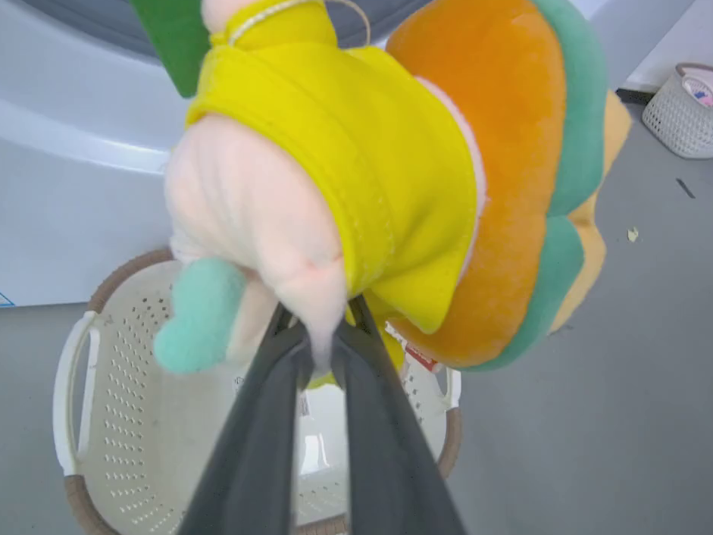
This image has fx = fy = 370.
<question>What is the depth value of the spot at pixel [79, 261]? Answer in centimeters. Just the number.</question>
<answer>33.4</answer>
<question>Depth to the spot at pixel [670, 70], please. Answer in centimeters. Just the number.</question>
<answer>102.8</answer>
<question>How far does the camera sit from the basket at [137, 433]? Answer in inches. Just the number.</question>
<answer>13.9</answer>
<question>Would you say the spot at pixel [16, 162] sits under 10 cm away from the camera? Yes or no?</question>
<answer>No.</answer>
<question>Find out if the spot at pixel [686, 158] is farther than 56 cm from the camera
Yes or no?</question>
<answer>Yes.</answer>
